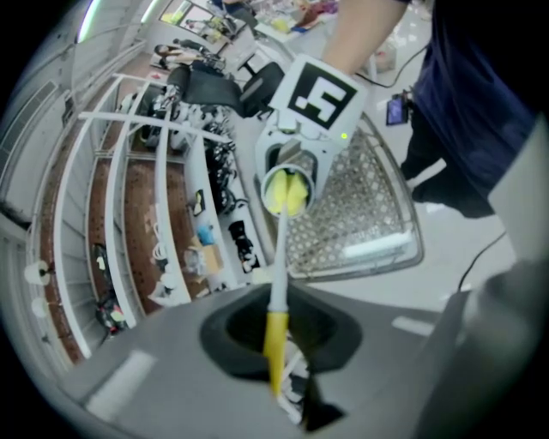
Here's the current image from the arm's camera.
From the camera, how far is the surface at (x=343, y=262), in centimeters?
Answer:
Approximately 46.4 centimeters
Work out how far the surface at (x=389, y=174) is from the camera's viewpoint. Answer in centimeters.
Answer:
Approximately 34.2 centimeters
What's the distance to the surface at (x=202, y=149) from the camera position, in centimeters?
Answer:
Approximately 124.6 centimeters
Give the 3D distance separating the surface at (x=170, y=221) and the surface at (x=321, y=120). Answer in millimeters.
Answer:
Approximately 1774 millimeters
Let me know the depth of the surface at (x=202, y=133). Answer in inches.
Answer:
Approximately 50.5 inches
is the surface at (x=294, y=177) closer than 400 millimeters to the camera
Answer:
Yes
